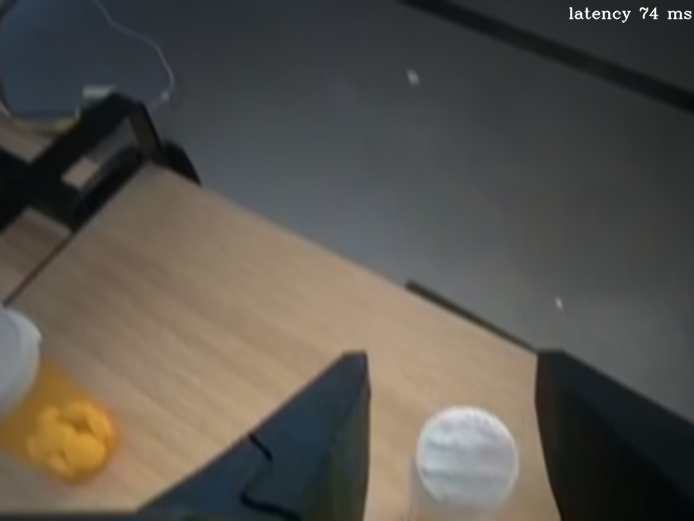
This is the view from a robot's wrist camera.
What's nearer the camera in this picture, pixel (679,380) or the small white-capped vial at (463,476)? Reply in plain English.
Comparing how far pixel (679,380) and the small white-capped vial at (463,476) are from the camera, the nearer is the small white-capped vial at (463,476).
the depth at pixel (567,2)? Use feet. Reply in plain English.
Along the camera's viewing axis, pixel (567,2) is 6.0 feet out.
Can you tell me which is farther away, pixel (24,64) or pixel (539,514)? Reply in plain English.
Looking at pixel (24,64) and pixel (539,514), the one further back is pixel (24,64).
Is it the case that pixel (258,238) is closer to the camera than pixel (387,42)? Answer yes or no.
Yes.
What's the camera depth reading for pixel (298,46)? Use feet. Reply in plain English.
Measured from the camera, pixel (298,46) is 5.7 feet away.
